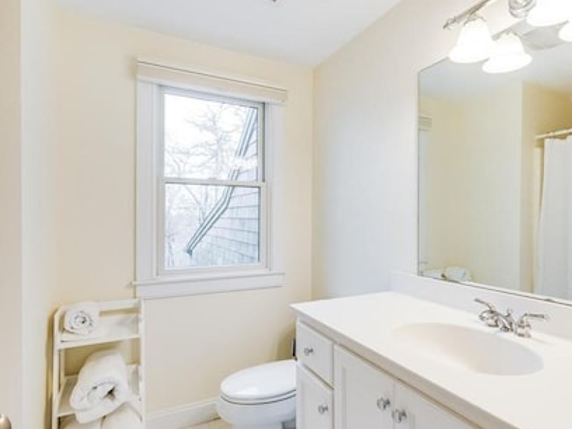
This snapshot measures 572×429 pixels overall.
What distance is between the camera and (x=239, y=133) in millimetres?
2400

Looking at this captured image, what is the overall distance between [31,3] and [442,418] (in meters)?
1.94

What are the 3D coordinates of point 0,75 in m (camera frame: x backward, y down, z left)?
(-1.22, -0.46, 0.93)

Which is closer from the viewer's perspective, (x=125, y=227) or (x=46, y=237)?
(x=46, y=237)

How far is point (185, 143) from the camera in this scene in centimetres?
224

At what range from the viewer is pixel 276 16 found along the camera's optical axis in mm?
1886

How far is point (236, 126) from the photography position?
2.39 metres

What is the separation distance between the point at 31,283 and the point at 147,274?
72 cm

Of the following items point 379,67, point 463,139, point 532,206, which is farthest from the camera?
point 379,67

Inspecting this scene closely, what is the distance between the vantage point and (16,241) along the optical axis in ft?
4.03

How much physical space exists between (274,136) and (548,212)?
168cm

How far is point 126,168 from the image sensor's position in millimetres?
2028

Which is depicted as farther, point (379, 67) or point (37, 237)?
point (379, 67)

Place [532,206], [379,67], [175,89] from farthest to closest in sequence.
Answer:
[175,89]
[379,67]
[532,206]

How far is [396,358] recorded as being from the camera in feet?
2.95

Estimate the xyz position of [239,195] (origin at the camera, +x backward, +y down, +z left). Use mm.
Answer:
(-2400, -128, 310)

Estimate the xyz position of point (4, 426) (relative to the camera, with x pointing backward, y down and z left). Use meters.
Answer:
(-0.57, 0.33, 0.43)

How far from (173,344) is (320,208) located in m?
1.26

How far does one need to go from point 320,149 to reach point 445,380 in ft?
6.04

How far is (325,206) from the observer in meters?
2.33

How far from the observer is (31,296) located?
1355 millimetres

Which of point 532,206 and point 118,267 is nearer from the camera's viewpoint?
point 532,206

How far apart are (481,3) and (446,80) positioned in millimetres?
323
